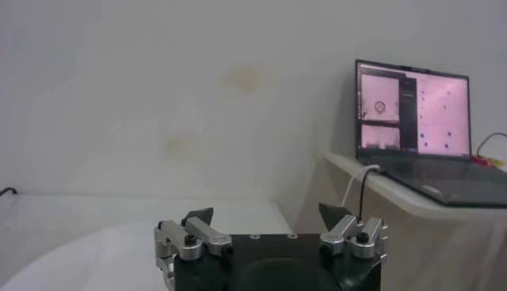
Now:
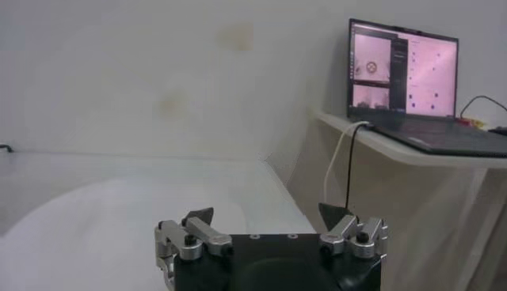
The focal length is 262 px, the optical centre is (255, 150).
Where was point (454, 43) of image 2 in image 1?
[464, 81]
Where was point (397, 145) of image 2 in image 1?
[410, 194]
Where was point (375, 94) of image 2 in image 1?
[384, 134]
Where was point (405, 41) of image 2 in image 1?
[414, 80]
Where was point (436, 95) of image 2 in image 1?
[449, 133]
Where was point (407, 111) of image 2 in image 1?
[419, 151]
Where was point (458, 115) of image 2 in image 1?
[474, 154]
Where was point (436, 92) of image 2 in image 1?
[449, 131]
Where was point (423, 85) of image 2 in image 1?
[434, 123]
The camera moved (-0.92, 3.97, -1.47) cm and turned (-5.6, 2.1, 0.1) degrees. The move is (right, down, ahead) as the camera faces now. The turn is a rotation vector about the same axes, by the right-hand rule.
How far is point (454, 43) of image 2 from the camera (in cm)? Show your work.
Match in image 1: (464, 81)
Lens distortion: small
Without the rotation = (464, 81) rotated by (5.6, -2.1, -0.1) degrees = (455, 55)
Shift in y = 55 - 43 = 12 px
Pixels from centre = 55 - 150 = -95 px
Depth = (focal length * move down - pixels from centre * move ahead) / shift = (262 * 3.97 - (-95) * (-1.47)) / 12 = (1040.14 - 139.65) / 12 = 900.49 / 12 = 75.0 cm
